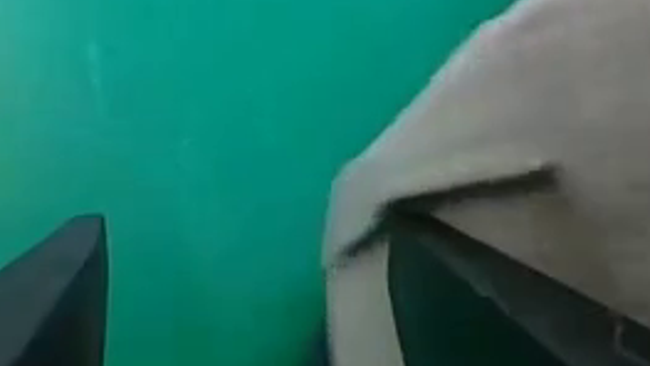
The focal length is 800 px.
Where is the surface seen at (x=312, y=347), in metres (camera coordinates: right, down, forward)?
(-0.004, 0.036, 0.181)

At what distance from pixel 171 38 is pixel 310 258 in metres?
0.060

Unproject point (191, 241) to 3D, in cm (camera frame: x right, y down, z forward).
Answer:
(-2.9, 1.2, 17.2)

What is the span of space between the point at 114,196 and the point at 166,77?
0.032m

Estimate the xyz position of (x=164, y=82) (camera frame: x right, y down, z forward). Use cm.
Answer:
(-3.7, -2.3, 18.0)

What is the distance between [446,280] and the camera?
3.67 inches

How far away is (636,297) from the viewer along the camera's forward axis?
98mm

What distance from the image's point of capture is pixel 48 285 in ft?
0.258

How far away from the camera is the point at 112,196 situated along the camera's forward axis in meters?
0.165

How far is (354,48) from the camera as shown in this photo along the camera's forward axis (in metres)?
0.215

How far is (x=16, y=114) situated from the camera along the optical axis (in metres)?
0.158

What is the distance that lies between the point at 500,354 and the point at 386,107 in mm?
135

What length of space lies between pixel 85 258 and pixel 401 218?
0.043 m

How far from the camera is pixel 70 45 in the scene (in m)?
0.170

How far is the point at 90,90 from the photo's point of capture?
16.9 cm

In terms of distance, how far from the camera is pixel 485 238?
10.7 centimetres
